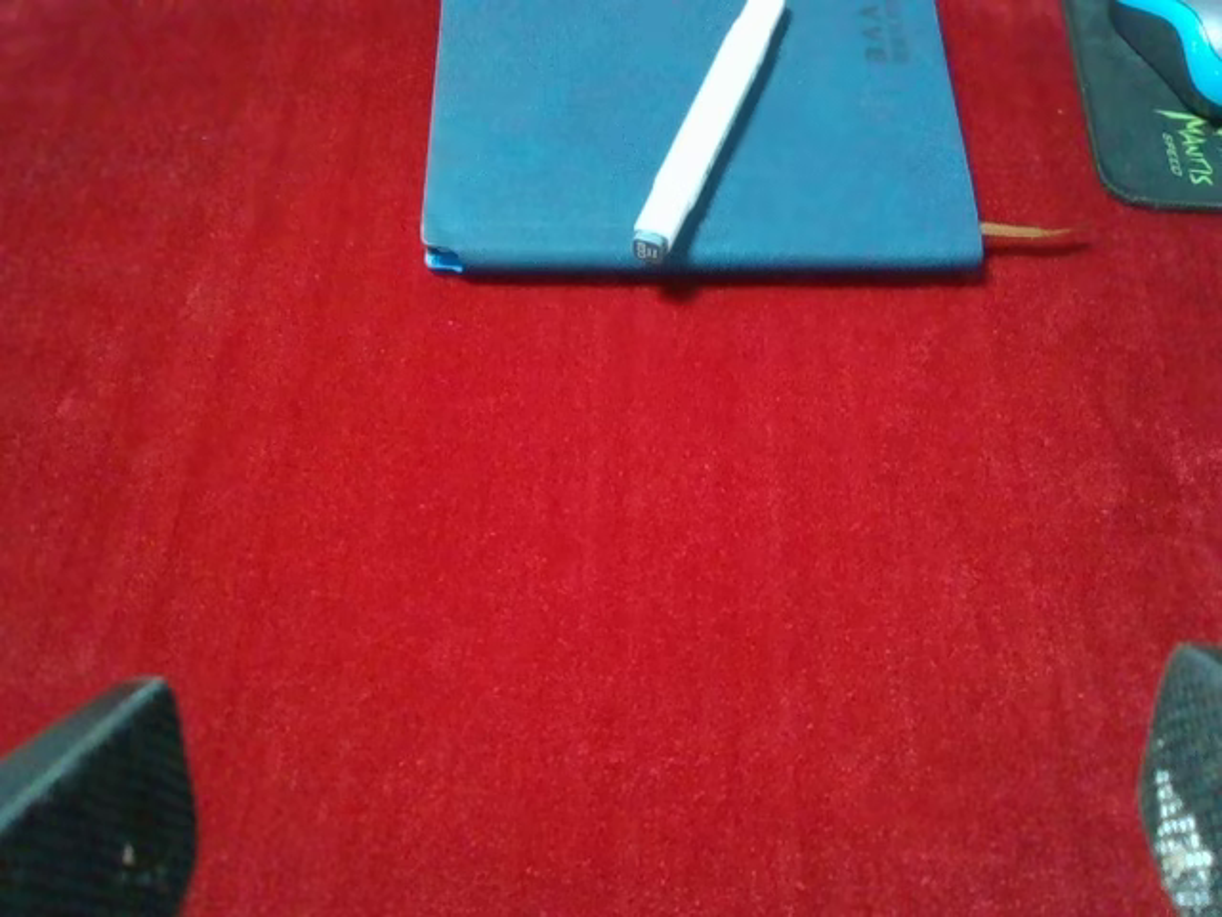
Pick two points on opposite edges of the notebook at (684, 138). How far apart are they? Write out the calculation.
Real size: about 21.0 cm
Endpoints: (430, 138), (961, 138)
Apparent size = 961 - 430 = 531 px
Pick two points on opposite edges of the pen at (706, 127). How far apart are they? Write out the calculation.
Real size: about 1.8 cm
Endpoints: (684, 116), (725, 137)
Apparent size = sqrt((725 - 684)^2 + (137 - 116)^2) = 46 px
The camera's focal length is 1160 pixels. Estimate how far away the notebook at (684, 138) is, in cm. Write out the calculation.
Depth = focal length * real size / apparent size = 1160 * 21.0 / 531 = 45.9 cm
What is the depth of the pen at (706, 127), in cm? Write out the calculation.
Depth = focal length * real size / apparent size = 1160 * 1.8 / 46 = 45.4 cm
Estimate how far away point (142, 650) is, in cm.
36.8
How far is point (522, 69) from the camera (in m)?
0.480
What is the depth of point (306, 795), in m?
0.345
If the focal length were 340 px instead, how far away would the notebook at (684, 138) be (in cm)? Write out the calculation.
Depth = focal length * real size / apparent size = 340 * 21.0 / 531 = 13.4 cm
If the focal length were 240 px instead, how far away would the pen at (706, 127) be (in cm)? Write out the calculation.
Depth = focal length * real size / apparent size = 240 * 1.8 / 46 = 9.4 cm
